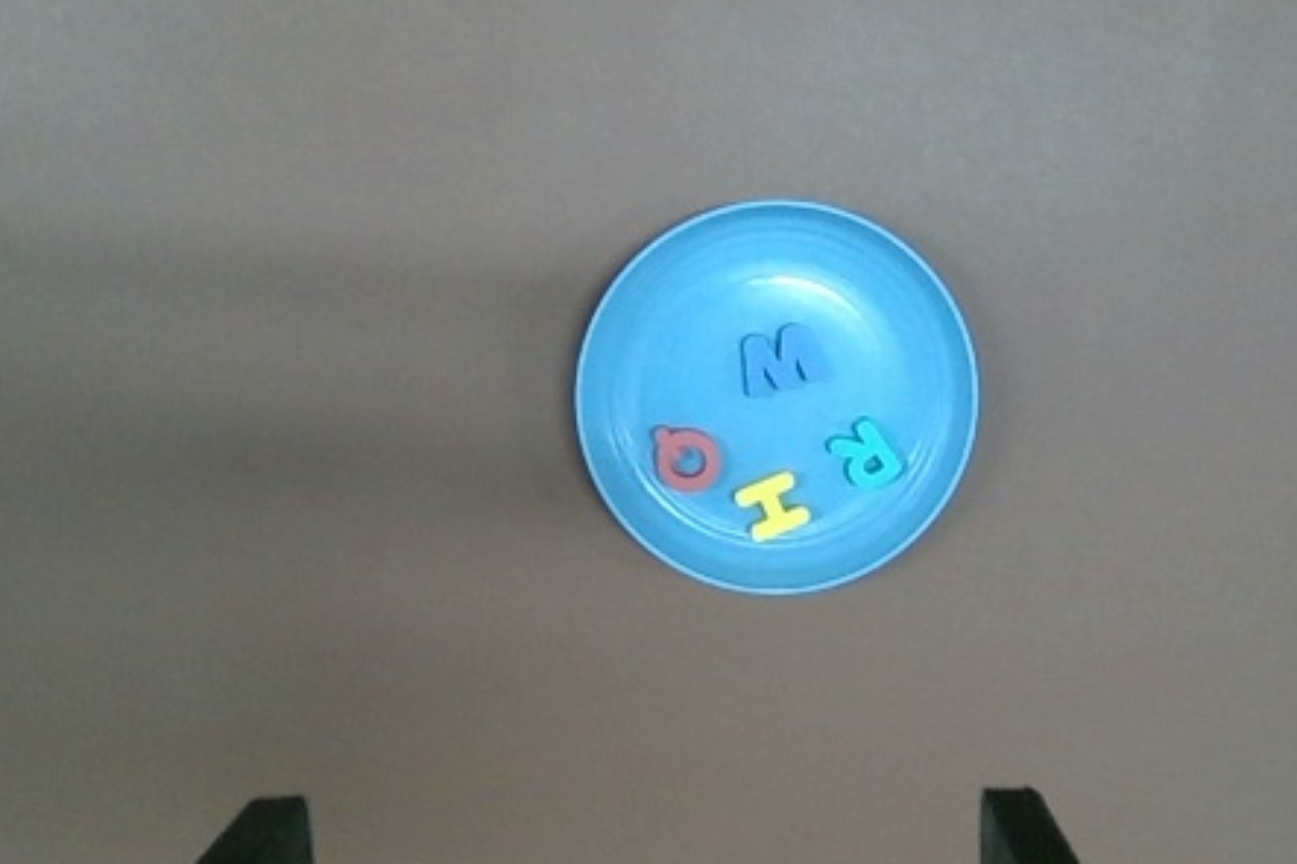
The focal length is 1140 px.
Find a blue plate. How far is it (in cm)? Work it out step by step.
Pixel: (780, 361)
Opposite edges: (578, 398), (976, 398)
Span in pixels = 976 - 578 = 398 px
Real span ≈ 19.5 cm
Distance = focal length · real span / span in pixels = 1140 · 19.5 / 398 = 55.9 cm
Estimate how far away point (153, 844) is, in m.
0.627
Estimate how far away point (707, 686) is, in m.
0.608
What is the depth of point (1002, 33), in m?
0.544
